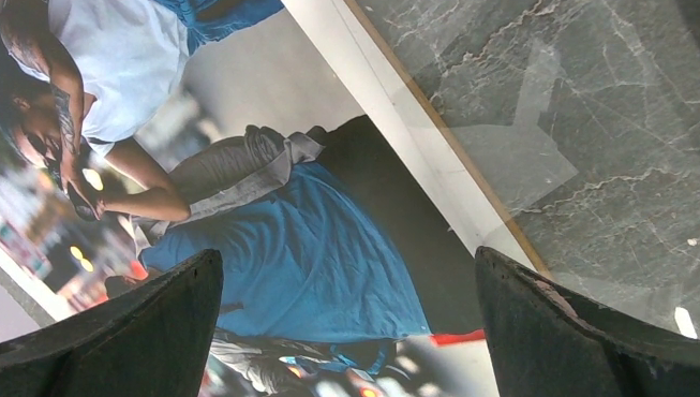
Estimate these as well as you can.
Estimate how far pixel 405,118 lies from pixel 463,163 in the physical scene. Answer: About 0.9 inches apart.
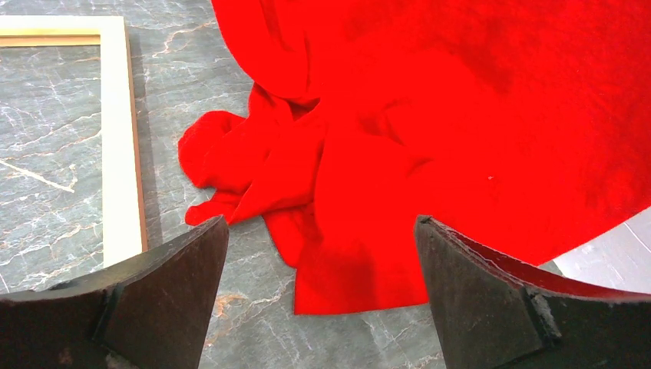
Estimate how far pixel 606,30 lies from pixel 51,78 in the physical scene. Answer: About 16.0 inches apart.
